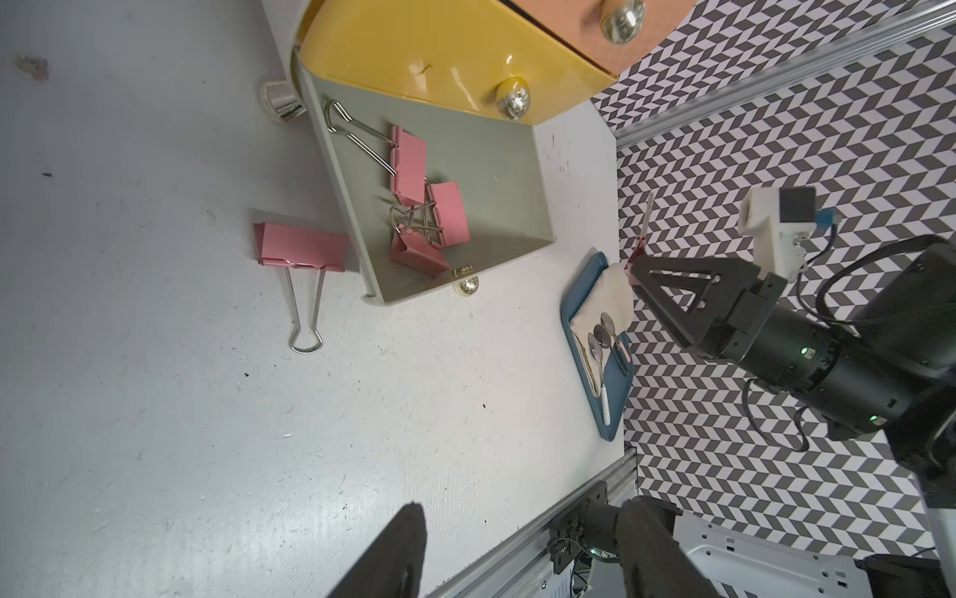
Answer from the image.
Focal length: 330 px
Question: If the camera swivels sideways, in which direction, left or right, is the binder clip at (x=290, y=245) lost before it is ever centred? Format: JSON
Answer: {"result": "right"}

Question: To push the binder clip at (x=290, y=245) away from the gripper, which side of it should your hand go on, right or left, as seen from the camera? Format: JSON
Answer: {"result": "right"}

